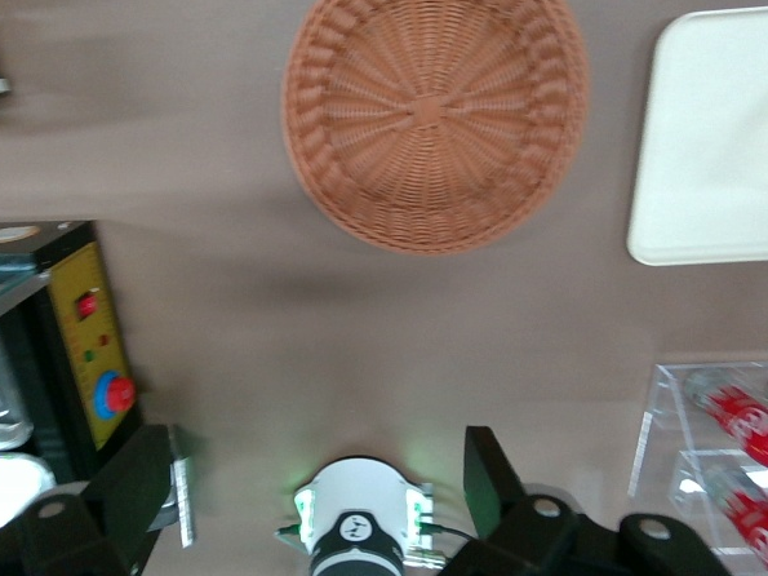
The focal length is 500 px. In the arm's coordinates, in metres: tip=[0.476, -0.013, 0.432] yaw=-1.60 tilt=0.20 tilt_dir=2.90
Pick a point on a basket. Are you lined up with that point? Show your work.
Basket: pixel (436, 79)
Going straight down, the gripper lands at: (361, 185)
Gap right in the image: about 0.078 m
Gap up in the image: about 0.109 m
Image right, in the arm's axes = (cos(yaw), sin(yaw)) = (cos(-1.60), sin(-1.60)) = (-0.029, -1.000)
Image up, in the arm's axes = (-sin(yaw), cos(yaw)) = (1.000, -0.029)
Move = gap right * image right + gap up * image up = 0.078 * (-0.029, -1.000) + 0.109 * (1.000, -0.029) = (0.107, -0.081) m
New position = tip + move = (0.476, -0.013) + (0.107, -0.081) = (0.583, -0.094) m
Length of the move = sqrt(0.107^2 + (-0.081)^2) = 0.134 m
Lined up (within 0.02 m)? 0.134 >= 0.02, so no
